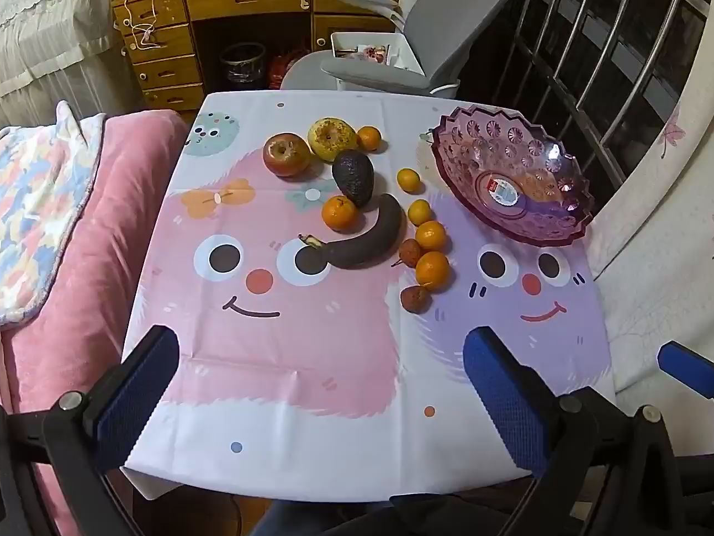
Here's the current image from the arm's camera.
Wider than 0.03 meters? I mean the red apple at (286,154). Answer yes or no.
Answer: yes
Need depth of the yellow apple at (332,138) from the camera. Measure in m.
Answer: 0.479 meters
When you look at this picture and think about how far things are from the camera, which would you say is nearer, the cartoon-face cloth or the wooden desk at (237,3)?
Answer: the cartoon-face cloth
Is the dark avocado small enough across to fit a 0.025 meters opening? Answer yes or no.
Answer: no
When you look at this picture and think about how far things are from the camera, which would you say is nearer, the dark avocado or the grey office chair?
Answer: the dark avocado
